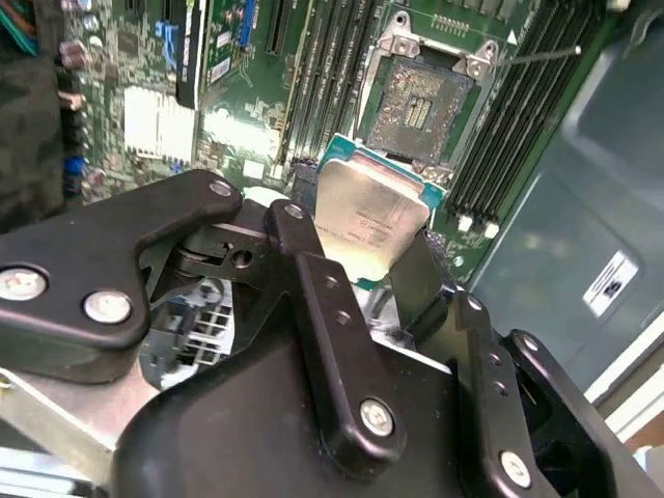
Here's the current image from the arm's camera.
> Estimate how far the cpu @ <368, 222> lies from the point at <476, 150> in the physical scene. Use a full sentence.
Going straight from the point at <476, 150> to the cpu @ <368, 222> covers 6.4 inches.
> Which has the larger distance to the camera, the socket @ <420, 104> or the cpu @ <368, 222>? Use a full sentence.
For the socket @ <420, 104> versus the cpu @ <368, 222>, the deeper object is the socket.
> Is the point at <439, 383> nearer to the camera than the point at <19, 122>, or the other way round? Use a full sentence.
In the depth comparison of the point at <19, 122> and the point at <439, 383>, the closer one is the point at <439, 383>.
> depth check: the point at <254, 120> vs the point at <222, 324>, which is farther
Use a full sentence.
For the point at <254, 120> versus the point at <222, 324>, the deeper object is the point at <222, 324>.
